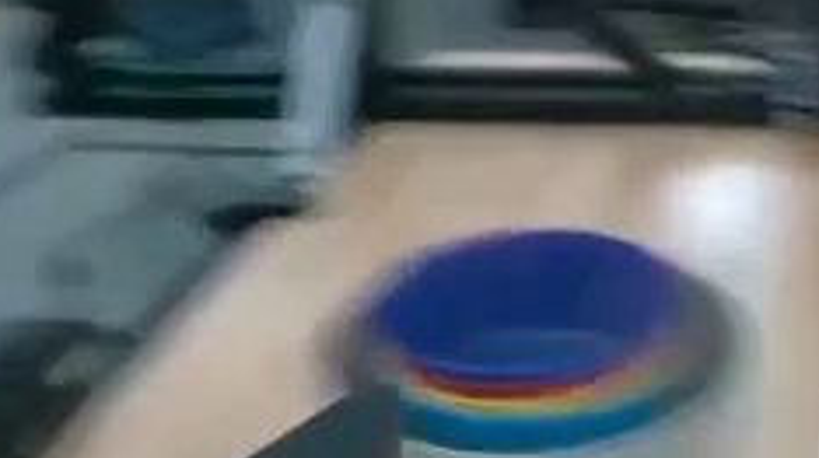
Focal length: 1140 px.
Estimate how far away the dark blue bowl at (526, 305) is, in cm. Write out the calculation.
True size ≈ 11.3 cm
Opposite edges: (372, 309), (677, 309)
Size in the image = 677 − 372 = 305 px
Depth = focal length × true size / size in the image = 1140 × 11.3 / 305 = 42.2 cm
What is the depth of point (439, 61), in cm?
90.7
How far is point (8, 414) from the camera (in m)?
0.44
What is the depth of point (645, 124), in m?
0.81
